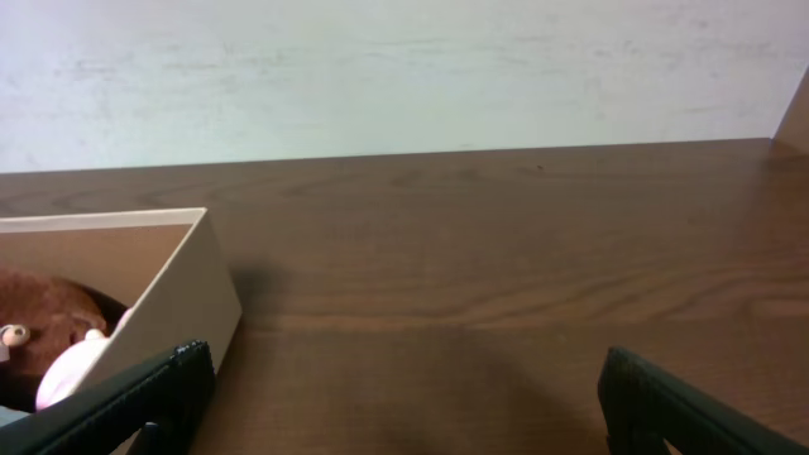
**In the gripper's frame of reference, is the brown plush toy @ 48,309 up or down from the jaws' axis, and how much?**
8.6 cm down

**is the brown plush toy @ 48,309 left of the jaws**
yes

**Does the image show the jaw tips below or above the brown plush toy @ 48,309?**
below

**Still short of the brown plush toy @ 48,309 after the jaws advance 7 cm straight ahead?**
yes

